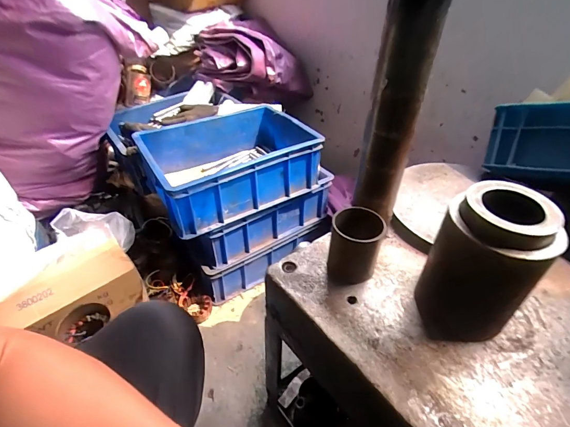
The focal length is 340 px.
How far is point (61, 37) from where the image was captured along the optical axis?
698 mm

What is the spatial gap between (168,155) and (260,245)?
1.197 feet

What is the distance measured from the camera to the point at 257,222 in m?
0.889

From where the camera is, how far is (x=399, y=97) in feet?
1.338

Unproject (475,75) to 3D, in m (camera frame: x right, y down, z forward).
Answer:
(0.492, -0.359, 0.889)

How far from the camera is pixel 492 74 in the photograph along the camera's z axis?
0.896 metres

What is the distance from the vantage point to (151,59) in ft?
4.331

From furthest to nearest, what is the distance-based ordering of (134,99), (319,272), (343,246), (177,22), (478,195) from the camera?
1. (134,99)
2. (177,22)
3. (319,272)
4. (343,246)
5. (478,195)

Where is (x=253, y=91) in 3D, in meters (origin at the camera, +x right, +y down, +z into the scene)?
(-0.108, -0.421, 1.187)

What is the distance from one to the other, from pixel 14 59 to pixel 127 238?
0.433 meters

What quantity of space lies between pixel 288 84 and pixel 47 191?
31.72 inches

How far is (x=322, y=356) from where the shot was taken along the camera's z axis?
1.715 feet

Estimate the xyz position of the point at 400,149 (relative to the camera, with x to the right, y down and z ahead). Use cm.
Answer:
(15.3, -8.4, 45.5)

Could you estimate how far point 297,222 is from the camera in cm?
98.5

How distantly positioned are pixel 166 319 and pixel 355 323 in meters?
0.248

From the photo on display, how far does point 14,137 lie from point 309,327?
2.745ft

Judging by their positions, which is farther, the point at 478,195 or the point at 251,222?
the point at 251,222

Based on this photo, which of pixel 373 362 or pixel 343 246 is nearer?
pixel 373 362

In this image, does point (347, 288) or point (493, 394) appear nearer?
point (493, 394)

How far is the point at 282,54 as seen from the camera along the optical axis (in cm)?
111.7

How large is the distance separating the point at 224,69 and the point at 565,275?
1058mm

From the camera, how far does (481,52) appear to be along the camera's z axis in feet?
2.802

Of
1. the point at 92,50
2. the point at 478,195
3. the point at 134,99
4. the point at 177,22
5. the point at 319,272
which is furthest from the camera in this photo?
the point at 134,99
